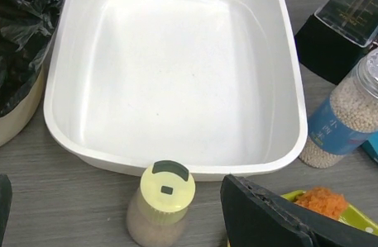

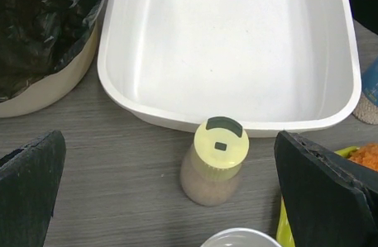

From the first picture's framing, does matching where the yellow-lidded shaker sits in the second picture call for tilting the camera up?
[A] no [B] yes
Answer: A
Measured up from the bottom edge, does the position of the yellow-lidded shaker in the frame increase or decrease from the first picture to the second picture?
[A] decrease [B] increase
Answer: B
